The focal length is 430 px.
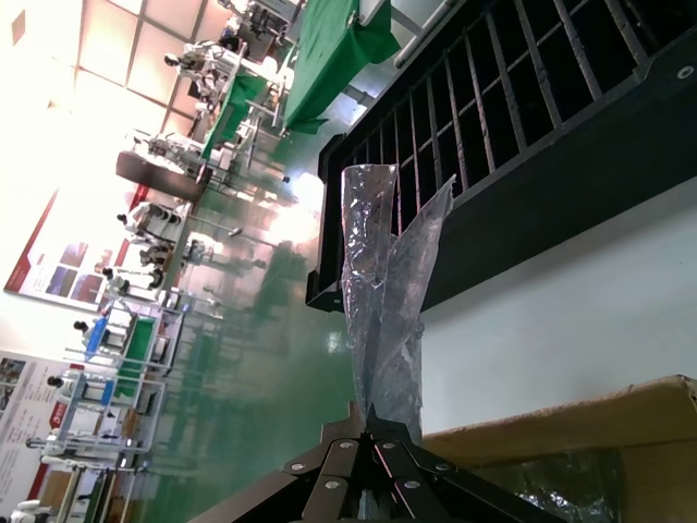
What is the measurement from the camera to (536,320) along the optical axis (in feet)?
1.63

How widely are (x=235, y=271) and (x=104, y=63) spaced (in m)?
4.58

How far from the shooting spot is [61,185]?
22.208 ft

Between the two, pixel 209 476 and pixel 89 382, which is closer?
pixel 209 476

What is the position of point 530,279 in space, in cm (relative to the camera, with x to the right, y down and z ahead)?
(22.7, 2.5, 52.3)

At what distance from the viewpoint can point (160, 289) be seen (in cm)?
447.5

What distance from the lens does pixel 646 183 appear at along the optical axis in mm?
418

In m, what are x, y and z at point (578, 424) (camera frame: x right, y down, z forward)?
(0.173, 0.122, 0.313)

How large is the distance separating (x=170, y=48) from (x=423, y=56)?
7.49 metres

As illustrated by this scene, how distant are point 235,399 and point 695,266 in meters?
3.69

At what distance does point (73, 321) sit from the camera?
6.37 m

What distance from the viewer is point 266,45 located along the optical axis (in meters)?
6.28

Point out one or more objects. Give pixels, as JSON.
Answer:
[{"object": "bag", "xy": [382, 282]}]

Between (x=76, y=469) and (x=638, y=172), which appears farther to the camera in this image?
(x=76, y=469)

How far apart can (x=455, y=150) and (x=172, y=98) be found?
25.927 ft

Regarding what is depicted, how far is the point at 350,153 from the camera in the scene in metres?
0.78

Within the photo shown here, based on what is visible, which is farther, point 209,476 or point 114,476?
point 114,476

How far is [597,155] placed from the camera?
387 millimetres
